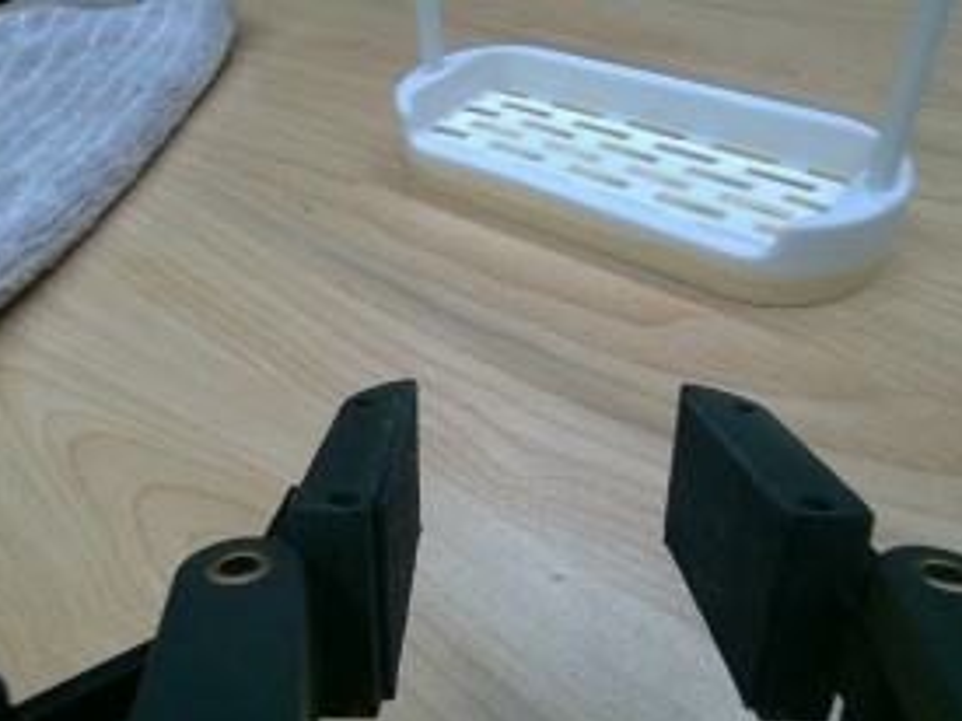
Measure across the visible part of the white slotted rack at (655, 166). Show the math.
Actual span ≈ 14.8 cm
Edges: (407, 152), (907, 152)
Span in pixels = 907 - 407 = 500 px
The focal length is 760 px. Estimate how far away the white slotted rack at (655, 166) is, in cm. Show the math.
Depth = focal length * actual span / span in pixels = 760 * 14.8 / 500 = 22.5 cm
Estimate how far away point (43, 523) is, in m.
0.178
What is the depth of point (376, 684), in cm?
7.9
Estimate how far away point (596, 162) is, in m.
0.243
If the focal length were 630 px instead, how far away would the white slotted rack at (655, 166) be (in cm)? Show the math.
Depth = focal length * actual span / span in pixels = 630 * 14.8 / 500 = 18.6 cm
